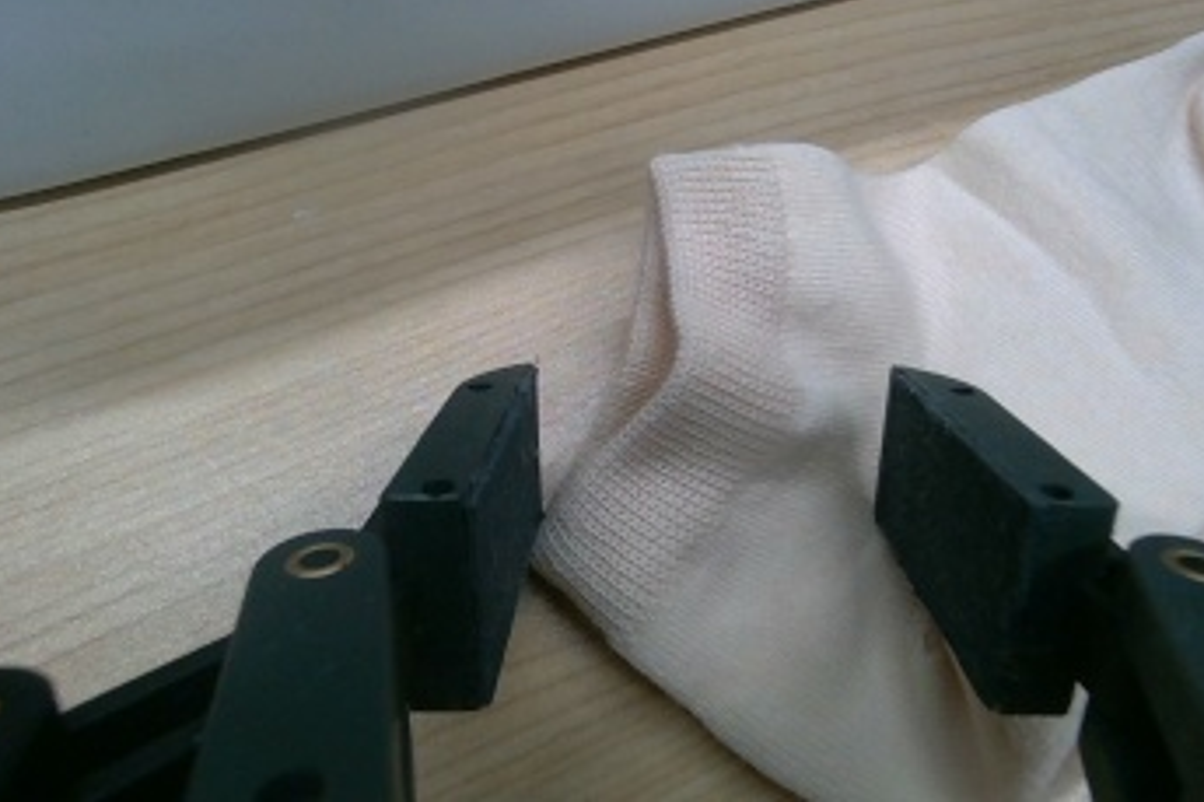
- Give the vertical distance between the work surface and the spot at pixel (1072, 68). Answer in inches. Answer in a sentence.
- Relative to the work surface, the height of the spot at pixel (1072, 68) is 0.0 in.
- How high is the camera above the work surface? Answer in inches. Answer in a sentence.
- The lens's height over the work surface is 4.2 in.
